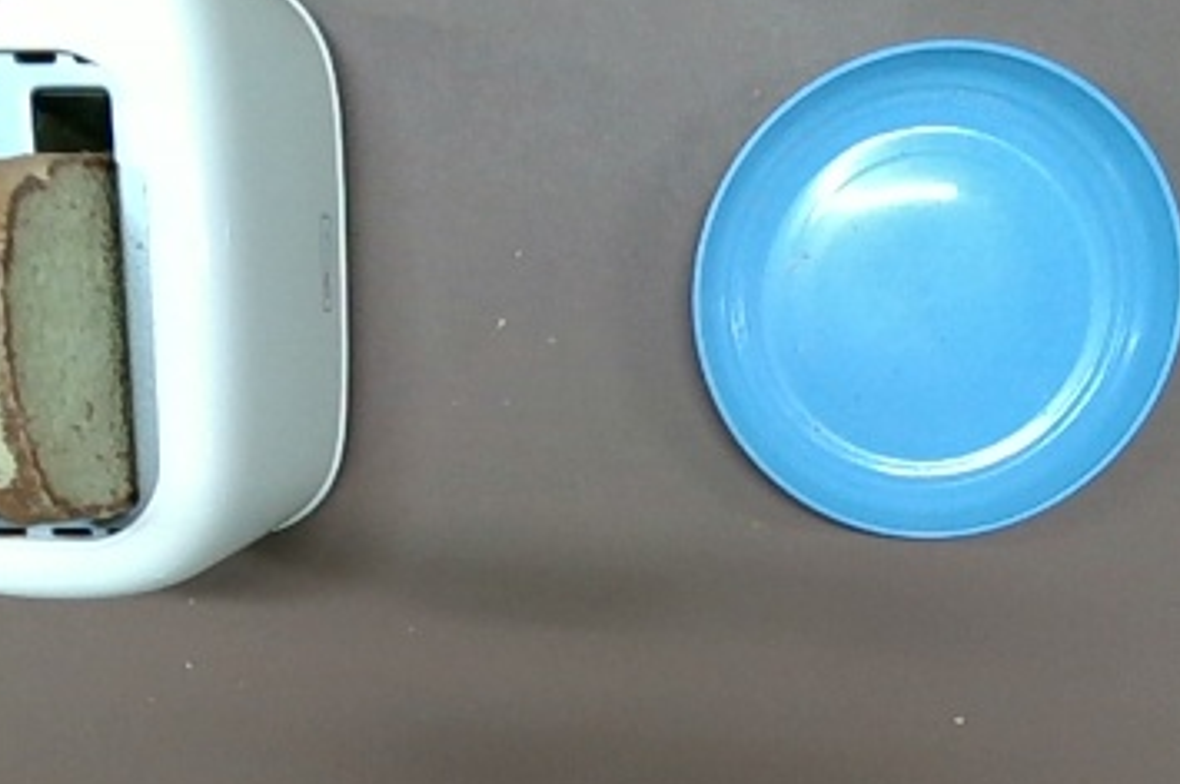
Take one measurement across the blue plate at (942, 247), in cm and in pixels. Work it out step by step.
Physical size ≈ 19.8 cm
Edges: (940, 44), (940, 536)
Apparent size = 536 − 44 = 492 px
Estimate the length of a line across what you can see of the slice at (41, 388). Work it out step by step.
Physical size ≈ 10.0 cm
Edges: (20, 156), (53, 520)
Apparent size = √((53 − 20)² + (520 − 156)²) = 365 px
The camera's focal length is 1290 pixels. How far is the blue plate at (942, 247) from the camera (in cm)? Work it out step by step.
Distance = focal length × physical size ÷ apparent size = 1290 × 19.8 ÷ 492 = 51.9 cm
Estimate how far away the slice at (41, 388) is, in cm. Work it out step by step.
Distance = focal length × physical size ÷ apparent size = 1290 × 10.0 ÷ 365 = 35.3 cm
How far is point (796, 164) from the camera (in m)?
0.52
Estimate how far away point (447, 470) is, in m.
0.57
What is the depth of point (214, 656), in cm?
59.4
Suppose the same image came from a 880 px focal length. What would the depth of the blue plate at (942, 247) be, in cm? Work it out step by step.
Distance = focal length × physical size ÷ apparent size = 880 × 19.8 ÷ 492 = 35.4 cm
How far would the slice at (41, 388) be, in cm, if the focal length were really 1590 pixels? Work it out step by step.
Distance = focal length × physical size ÷ apparent size = 1590 × 10.0 ÷ 365 = 43.6 cm
